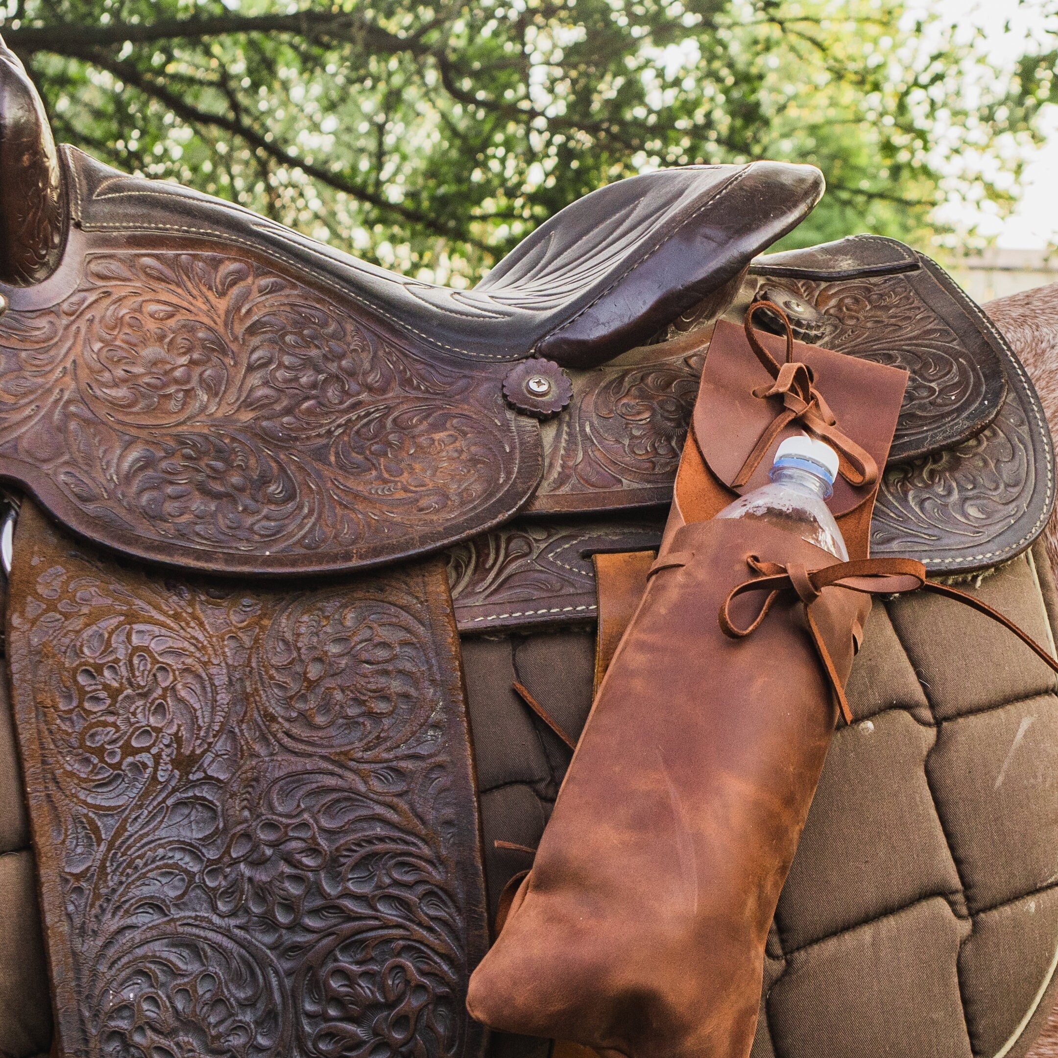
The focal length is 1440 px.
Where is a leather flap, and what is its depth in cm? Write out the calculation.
Pixel: (752, 413)
Opposite edges: (698, 400), (897, 413)
Size in pixels = √((897 - 698)² + (413 - 400)²) = 199 px
Real size ≈ 11.0 cm
Depth = focal length × real size / size in pixels = 1440 × 11.0 / 199 = 79.6 cm
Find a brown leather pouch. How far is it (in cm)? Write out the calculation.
Pixel: (701, 750)
Opposite edges: (609, 1056), (823, 358)
Size in pixels = √((823 - 609)² + (1056 - 358)²) = 730 px
Real size ≈ 33.1 cm
Depth = focal length × real size / size in pixels = 1440 × 33.1 / 730 = 65.3 cm
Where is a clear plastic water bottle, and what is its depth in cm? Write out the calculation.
Pixel: (797, 495)
Opposite edges: (789, 439), (804, 539)
Size in pixels = √((804 - 789)² + (539 - 439)²) = 101 px
Real size ≈ 5.1 cm
Depth = focal length × real size / size in pixels = 1440 × 5.1 / 101 = 72.7 cm
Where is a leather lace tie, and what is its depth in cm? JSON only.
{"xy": [856, 581], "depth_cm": 70.1}
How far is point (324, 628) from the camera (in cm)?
75.9
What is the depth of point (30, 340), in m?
0.779
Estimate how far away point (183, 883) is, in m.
0.715
